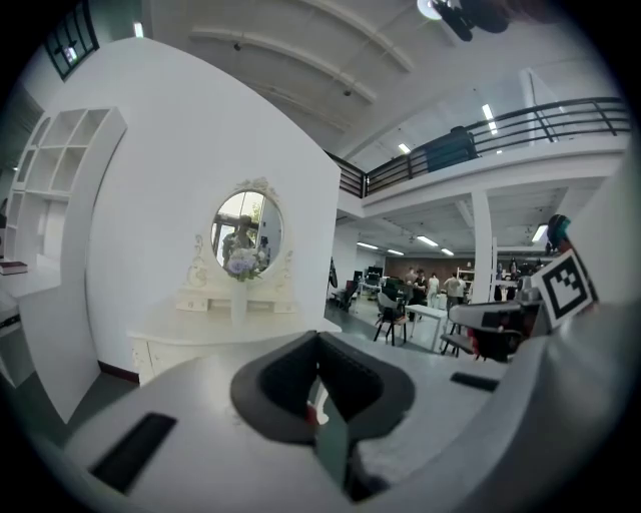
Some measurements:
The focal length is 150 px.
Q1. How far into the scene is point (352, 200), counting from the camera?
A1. about 323.3 cm

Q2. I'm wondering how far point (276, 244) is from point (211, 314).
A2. about 57.2 cm

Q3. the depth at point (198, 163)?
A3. about 64.1 cm

